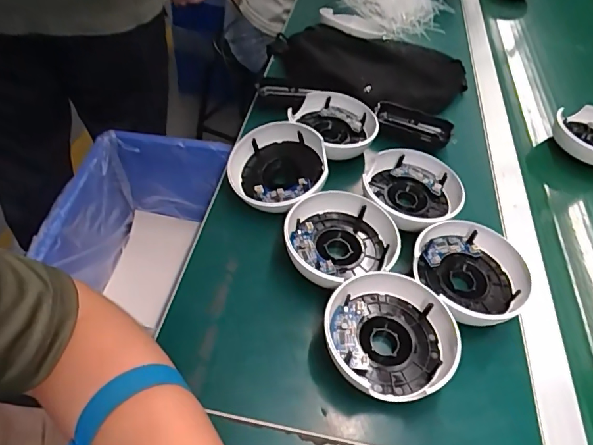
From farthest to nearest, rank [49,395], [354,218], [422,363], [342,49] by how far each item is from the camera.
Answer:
[342,49] → [354,218] → [422,363] → [49,395]

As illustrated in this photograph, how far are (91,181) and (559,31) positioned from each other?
109.9 centimetres

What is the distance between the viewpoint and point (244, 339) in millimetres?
412

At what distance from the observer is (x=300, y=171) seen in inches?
20.70

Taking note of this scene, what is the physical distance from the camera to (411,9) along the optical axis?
0.944 metres

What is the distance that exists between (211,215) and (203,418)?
0.769 ft

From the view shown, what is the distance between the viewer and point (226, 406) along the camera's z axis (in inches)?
14.48

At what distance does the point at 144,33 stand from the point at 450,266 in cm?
64.8

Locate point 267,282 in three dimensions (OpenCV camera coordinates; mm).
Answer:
(-30, 61, 450)

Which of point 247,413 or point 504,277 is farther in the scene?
point 504,277

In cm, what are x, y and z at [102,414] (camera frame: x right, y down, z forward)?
(-13.0, 12.8, 29.6)

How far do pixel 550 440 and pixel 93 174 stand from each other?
71.9cm

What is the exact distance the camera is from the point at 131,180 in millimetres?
859

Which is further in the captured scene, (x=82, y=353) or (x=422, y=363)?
(x=422, y=363)

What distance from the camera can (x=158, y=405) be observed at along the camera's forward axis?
0.952 feet

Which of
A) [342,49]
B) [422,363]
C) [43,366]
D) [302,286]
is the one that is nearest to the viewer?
[43,366]

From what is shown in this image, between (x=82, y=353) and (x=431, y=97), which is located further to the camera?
(x=431, y=97)

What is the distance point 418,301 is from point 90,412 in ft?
0.969

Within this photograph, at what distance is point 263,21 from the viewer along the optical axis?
42.99 inches

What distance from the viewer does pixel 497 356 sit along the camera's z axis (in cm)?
42.1

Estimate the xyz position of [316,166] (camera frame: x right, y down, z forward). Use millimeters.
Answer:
(23, -65, 515)

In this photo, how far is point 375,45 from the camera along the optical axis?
658mm

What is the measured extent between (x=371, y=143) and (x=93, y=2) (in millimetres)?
450
